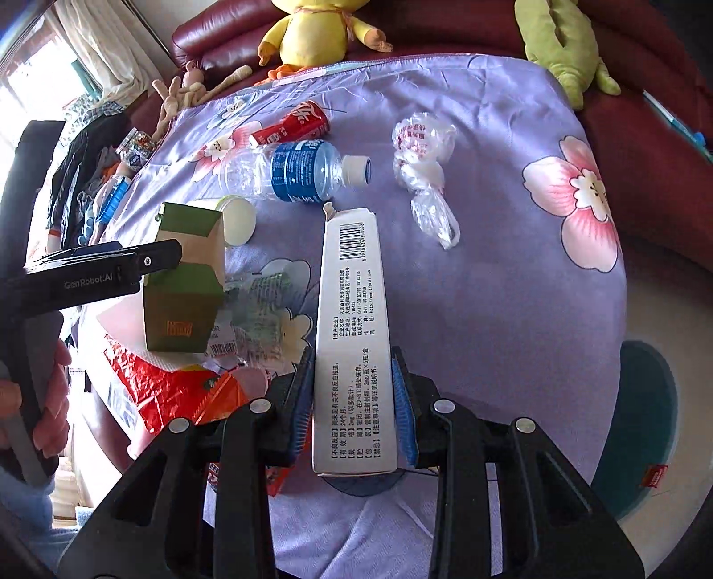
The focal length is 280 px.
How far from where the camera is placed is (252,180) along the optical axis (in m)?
0.251

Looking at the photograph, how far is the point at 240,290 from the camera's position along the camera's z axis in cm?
21.6

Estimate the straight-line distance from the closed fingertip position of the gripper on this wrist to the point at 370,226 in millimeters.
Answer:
75

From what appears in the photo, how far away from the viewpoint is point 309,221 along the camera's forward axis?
0.267 meters

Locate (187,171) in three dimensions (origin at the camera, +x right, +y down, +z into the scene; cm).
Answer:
(-30.2, -21.3, 40.5)

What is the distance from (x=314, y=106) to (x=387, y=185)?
0.149 meters

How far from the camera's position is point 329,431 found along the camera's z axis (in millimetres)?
91

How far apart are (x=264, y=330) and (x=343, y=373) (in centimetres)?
11.6

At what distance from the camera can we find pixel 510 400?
0.151m

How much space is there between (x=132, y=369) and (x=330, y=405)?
7.49 inches

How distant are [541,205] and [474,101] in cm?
18.1

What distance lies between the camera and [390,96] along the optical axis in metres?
0.315

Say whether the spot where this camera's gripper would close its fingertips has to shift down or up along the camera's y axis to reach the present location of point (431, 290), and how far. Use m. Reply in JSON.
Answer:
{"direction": "up", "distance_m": 0.035}

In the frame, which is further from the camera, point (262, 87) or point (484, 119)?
point (262, 87)

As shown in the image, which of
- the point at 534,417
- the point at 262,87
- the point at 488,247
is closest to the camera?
the point at 534,417

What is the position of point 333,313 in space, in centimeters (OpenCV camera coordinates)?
(-0.9, 1.2, 12.2)

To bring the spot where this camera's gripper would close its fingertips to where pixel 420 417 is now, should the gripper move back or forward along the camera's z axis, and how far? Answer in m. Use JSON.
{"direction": "back", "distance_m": 0.056}

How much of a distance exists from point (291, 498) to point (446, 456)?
175 mm

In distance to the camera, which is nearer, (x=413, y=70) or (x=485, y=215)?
(x=485, y=215)

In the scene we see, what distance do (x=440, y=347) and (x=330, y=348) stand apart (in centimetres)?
10.2

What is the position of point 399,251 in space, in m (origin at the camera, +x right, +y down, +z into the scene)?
(0.039, -0.030, 0.224)

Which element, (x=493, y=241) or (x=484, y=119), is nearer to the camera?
(x=493, y=241)

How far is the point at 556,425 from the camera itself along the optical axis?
0.130 meters

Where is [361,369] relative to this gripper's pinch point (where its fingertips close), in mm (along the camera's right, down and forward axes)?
(3, -5, -26)

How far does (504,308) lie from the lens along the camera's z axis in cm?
17.8

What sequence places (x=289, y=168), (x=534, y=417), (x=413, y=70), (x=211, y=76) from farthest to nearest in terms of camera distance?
(x=211, y=76) → (x=413, y=70) → (x=289, y=168) → (x=534, y=417)

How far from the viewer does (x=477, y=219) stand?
21.4 centimetres
